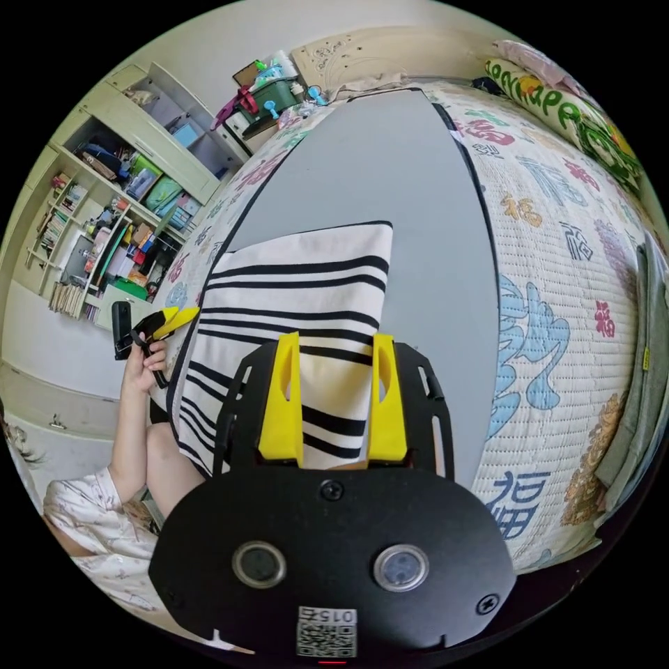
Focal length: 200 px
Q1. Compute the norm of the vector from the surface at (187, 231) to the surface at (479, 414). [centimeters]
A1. 357.4 centimeters

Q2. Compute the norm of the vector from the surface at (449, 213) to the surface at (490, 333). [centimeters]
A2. 20.6 centimeters

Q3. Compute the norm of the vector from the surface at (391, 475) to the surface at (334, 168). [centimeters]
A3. 61.8 centimeters

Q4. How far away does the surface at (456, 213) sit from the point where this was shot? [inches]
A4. 9.4 inches

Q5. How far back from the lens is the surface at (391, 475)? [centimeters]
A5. 4.7 centimeters

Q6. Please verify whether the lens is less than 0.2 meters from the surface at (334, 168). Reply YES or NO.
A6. NO

